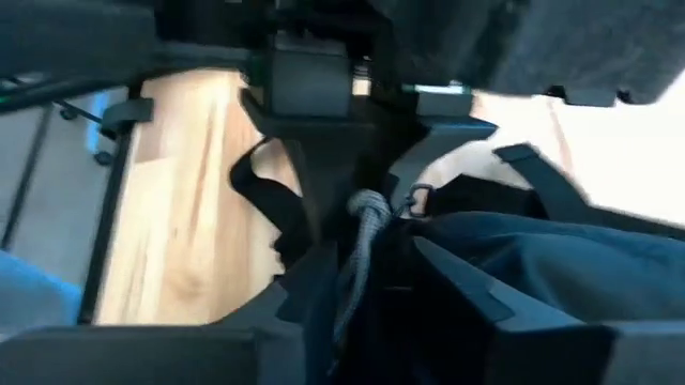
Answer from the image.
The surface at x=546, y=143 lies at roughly 9.2 in from the camera.
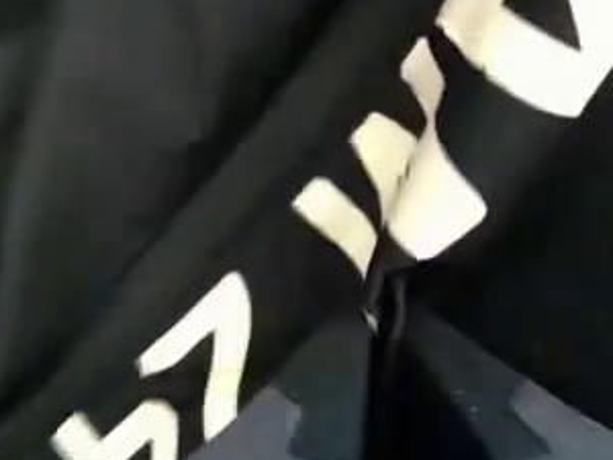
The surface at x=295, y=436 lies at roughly 2.5 in from the camera.
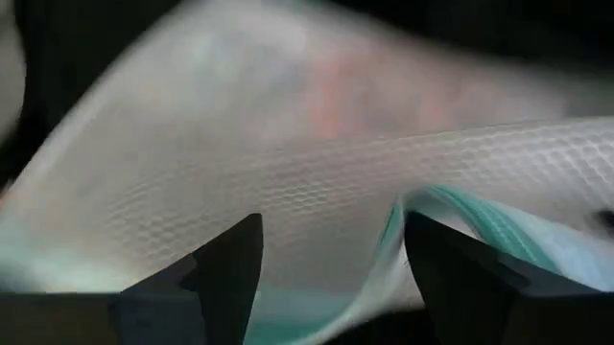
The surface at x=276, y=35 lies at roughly 8.0 in from the camera.
